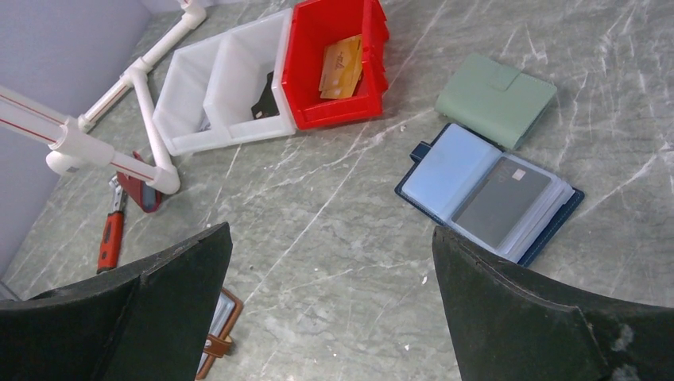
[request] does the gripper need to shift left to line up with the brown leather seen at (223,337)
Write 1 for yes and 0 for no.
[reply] 1
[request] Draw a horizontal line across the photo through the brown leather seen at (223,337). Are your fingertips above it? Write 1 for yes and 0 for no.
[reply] 1
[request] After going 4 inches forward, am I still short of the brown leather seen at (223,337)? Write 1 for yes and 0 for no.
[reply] 0
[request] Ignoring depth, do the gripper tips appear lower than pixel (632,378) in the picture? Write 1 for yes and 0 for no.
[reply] 0
